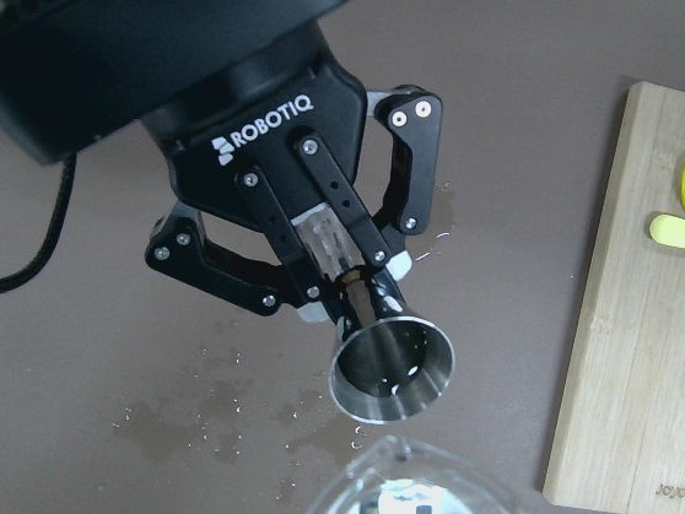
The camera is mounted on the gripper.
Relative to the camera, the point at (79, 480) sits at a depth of 16.1 inches.
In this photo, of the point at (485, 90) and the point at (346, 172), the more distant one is the point at (485, 90).
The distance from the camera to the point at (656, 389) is 17.1 inches.
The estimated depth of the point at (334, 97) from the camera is 8.6 inches.
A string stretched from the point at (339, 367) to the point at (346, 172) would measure 3.1 inches.
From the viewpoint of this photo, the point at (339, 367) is 8.6 inches away.
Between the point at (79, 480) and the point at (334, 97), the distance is 13.6 inches.
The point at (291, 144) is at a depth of 8.8 inches.
